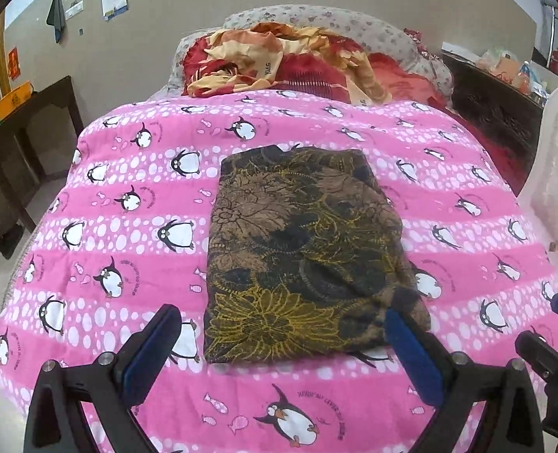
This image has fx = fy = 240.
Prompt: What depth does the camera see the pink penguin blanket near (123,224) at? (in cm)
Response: 30.0 centimetres.

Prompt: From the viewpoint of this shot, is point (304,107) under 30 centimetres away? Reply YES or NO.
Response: NO.

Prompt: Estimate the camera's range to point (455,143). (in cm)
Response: 42.8 centimetres.

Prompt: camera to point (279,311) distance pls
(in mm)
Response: 202 millimetres.

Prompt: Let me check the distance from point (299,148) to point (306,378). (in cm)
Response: 31.1 centimetres.

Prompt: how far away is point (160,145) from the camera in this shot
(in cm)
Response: 37.5 centimetres.

